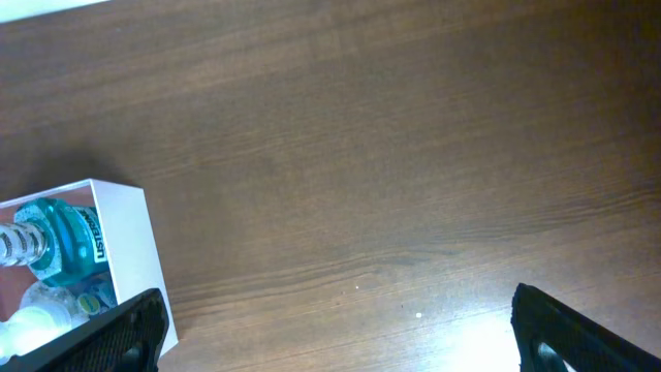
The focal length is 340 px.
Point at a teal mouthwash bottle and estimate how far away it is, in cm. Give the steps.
Pixel: (52, 242)
Opposite edges: (54, 199), (54, 286)
Apparent size = 286 - 199 = 87 px
Physical size ~ 7.5 cm
Depth = focal length * physical size / apparent size = 340 * 7.5 / 87 = 29.3 cm
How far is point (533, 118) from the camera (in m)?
0.42
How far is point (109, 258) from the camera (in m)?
0.31
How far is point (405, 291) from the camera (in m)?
0.40
